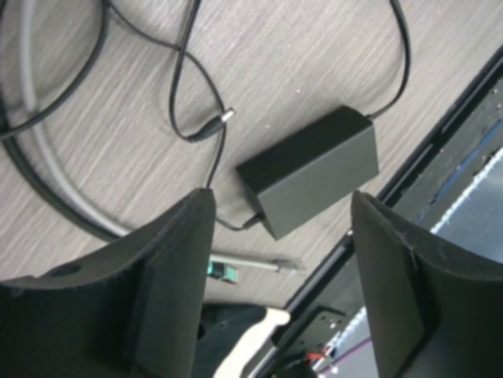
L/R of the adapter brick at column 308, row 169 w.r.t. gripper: right
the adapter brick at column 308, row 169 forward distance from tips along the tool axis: 8.1 cm
